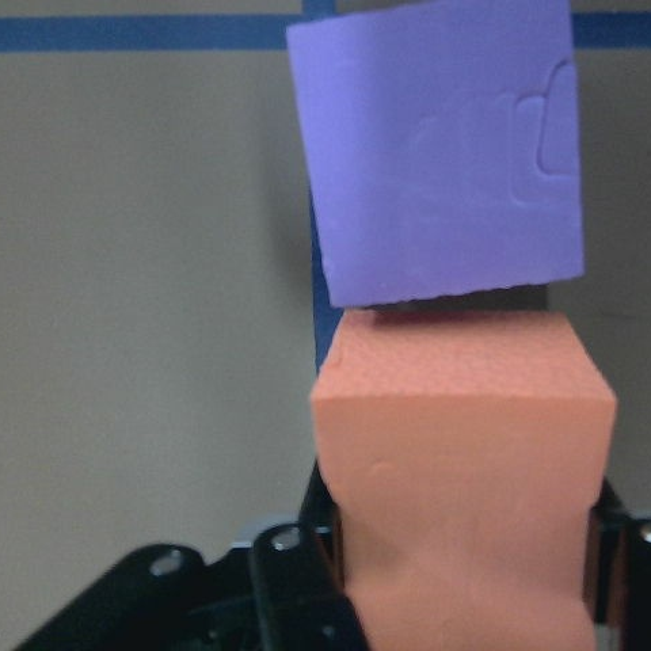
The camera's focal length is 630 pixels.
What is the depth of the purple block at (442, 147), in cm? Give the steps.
Physical span: about 5.5 cm
Edges: (307, 165), (578, 131)
Span in the image = sqrt((578 - 307)^2 + (165 - 131)^2) = 273 px
Depth = focal length * physical span / span in the image = 630 * 5.5 / 273 = 12.7 cm
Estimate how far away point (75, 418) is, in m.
0.215
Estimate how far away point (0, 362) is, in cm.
21.2
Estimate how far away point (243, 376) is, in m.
0.209
